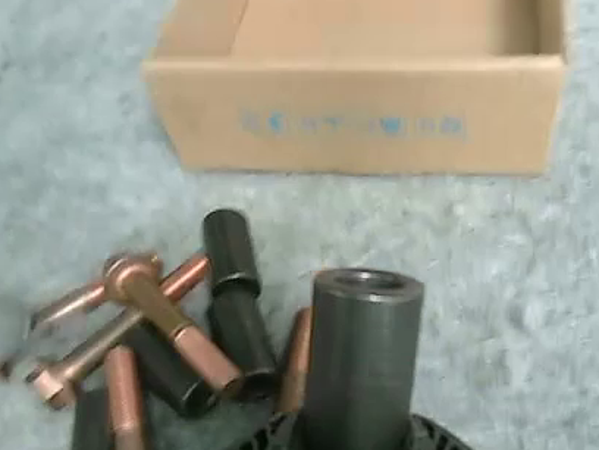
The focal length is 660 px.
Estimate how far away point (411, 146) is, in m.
0.25
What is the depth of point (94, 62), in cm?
32.7
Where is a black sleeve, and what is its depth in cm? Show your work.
Position in the image: (364, 374)
Edges: (308, 377), (413, 385)
Span in pixels = √((413 - 308)² + (385 - 377)²) = 105 px
Physical span ≈ 1.8 cm
Distance from the camera = focal length · physical span / span in pixels = 660 · 1.8 / 105 = 11.3 cm
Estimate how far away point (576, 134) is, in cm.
27.2
